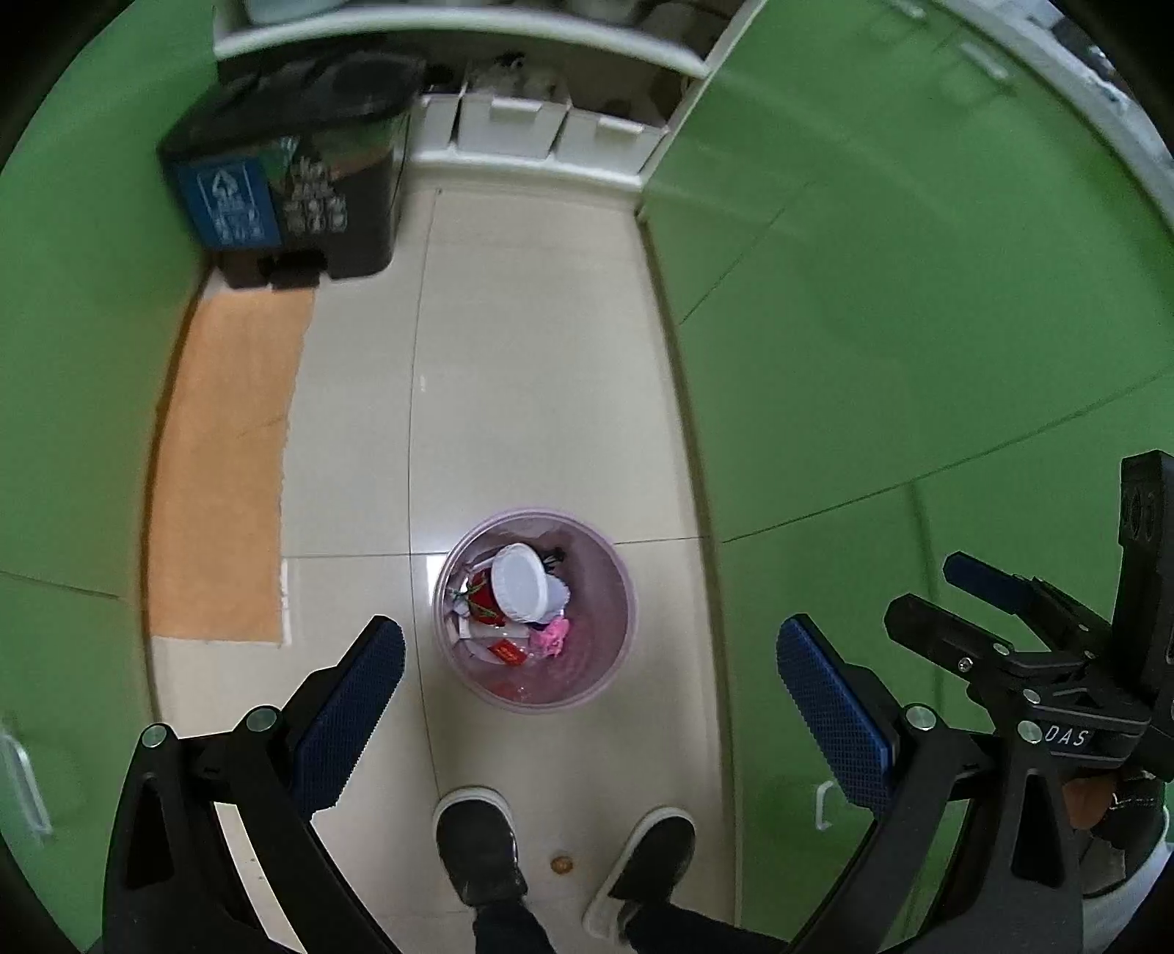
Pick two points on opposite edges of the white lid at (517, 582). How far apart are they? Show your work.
True span: about 6.9 cm
Endpoints: (492, 587), (546, 578)
Span in the image = sqrt((546 - 492)^2 + (587 - 578)^2) = 55 px
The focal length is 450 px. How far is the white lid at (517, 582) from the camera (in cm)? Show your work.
Depth = focal length * true span / span in the image = 450 * 6.9 / 55 = 56.5 cm
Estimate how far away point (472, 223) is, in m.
0.778
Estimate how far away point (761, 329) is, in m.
0.562
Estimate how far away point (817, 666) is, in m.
0.085
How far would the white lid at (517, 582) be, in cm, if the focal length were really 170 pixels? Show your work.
Depth = focal length * true span / span in the image = 170 * 6.9 / 55 = 21.3 cm
